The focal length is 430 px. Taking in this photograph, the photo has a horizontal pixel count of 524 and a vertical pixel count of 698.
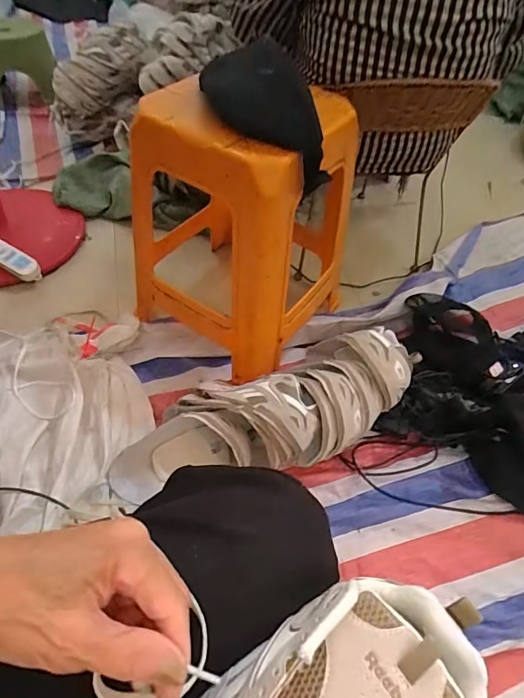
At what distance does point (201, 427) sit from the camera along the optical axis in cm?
77.7

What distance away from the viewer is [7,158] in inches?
49.57

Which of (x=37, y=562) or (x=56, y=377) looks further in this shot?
(x=56, y=377)

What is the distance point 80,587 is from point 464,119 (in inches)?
41.45

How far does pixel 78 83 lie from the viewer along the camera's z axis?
115.6cm

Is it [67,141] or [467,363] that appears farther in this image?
[67,141]

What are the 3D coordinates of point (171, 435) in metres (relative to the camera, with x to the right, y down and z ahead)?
(-0.155, 0.148, 0.741)

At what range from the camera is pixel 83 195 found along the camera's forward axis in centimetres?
113.8

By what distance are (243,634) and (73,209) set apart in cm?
115.1

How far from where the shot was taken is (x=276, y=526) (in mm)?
307

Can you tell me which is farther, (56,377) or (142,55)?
(142,55)

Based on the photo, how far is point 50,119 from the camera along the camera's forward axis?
1349 millimetres

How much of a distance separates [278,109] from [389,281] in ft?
1.632

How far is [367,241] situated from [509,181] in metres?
0.631

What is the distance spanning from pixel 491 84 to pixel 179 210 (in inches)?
30.02

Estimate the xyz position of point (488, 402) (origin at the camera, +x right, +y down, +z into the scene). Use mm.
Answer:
(428, 102, 814)

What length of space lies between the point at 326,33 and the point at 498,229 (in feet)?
2.663

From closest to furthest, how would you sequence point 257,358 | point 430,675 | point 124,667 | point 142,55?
point 124,667
point 430,675
point 257,358
point 142,55

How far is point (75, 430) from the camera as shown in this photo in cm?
79.1

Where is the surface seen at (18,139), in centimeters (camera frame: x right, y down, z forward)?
(-77.1, -66.3, 136.5)

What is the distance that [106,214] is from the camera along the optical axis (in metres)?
1.163

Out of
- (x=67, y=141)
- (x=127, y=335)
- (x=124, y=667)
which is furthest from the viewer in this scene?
(x=67, y=141)

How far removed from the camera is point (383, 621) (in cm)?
25.1
